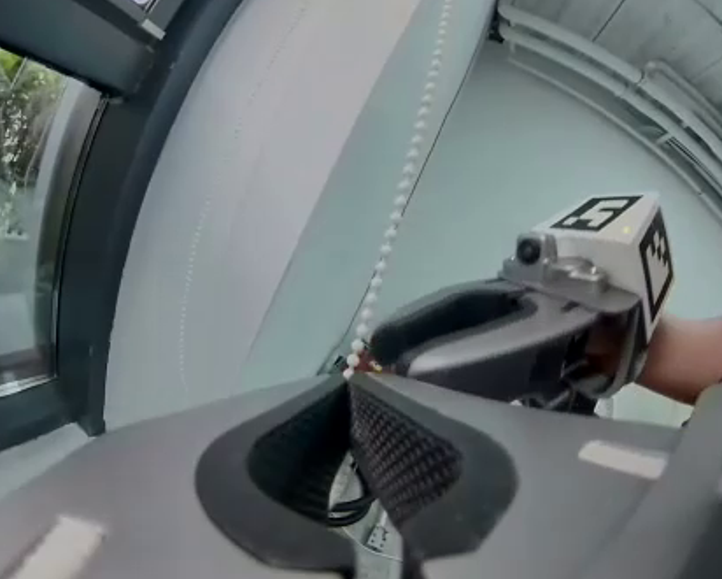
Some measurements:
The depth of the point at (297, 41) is twenty centimetres.
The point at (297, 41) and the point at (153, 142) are twenty-one centimetres apart.
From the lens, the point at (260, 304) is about twenty-four centimetres away.
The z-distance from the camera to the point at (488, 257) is one hundred sixty-four centimetres.
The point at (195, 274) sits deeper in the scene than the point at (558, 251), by eleven centimetres.
